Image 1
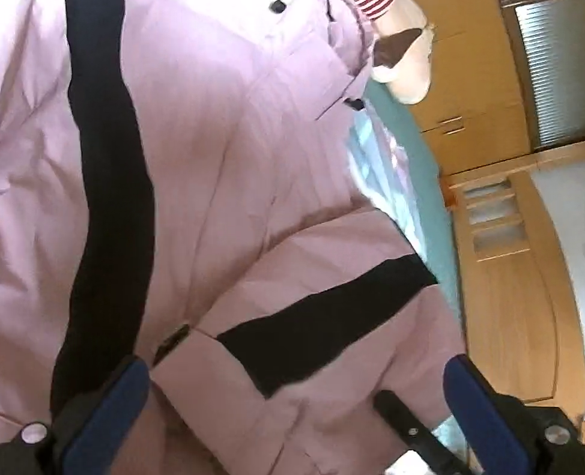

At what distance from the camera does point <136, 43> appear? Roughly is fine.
approx. 209 millimeters
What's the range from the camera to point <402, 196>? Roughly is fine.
approx. 754 millimeters
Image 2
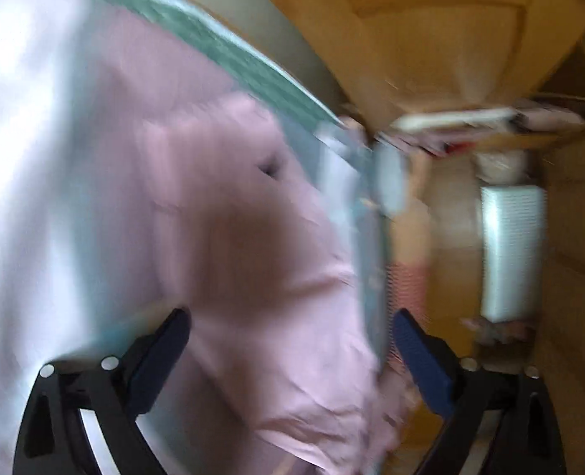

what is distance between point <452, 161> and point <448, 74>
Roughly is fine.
approx. 783 millimeters
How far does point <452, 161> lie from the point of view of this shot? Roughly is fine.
approx. 983 millimeters
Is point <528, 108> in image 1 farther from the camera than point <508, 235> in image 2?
yes
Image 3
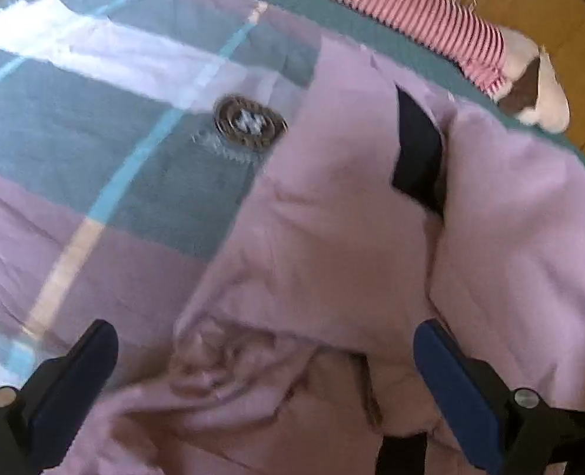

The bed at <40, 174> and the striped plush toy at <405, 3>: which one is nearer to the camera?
the bed
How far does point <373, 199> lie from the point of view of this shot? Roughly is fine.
approx. 228 millimeters
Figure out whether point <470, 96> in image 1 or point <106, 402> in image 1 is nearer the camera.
point <106, 402> in image 1
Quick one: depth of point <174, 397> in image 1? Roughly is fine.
approx. 167 millimeters
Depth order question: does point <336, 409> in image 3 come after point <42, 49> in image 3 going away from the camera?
no
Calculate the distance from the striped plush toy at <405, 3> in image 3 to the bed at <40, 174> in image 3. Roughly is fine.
approx. 885 millimeters
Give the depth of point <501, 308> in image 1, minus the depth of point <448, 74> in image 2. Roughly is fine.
829 millimeters
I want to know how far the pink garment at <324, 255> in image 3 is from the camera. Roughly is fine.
approx. 209 millimeters
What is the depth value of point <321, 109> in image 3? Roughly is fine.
approx. 259 millimeters
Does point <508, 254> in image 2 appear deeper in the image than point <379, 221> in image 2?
yes
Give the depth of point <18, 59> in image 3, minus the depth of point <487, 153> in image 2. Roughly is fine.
-602 millimeters
